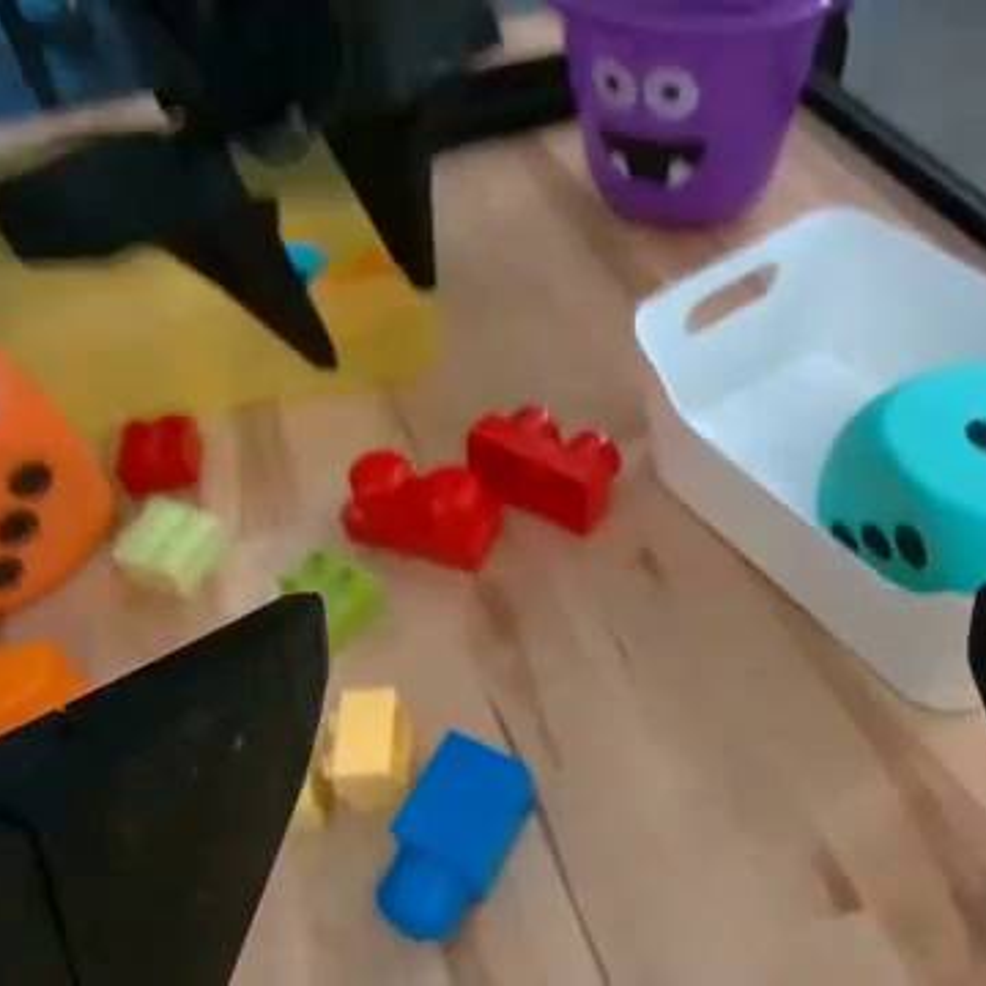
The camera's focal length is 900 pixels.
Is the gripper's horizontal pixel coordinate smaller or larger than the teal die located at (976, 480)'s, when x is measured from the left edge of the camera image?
smaller
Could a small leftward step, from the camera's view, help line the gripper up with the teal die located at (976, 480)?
no
